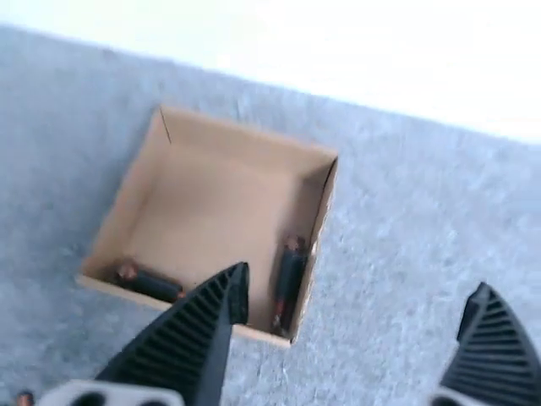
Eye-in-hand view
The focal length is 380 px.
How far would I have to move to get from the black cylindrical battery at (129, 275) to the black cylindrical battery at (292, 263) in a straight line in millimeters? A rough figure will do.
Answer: 126
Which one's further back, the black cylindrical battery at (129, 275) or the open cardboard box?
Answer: open cardboard box
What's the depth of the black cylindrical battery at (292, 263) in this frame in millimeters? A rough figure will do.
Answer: 305
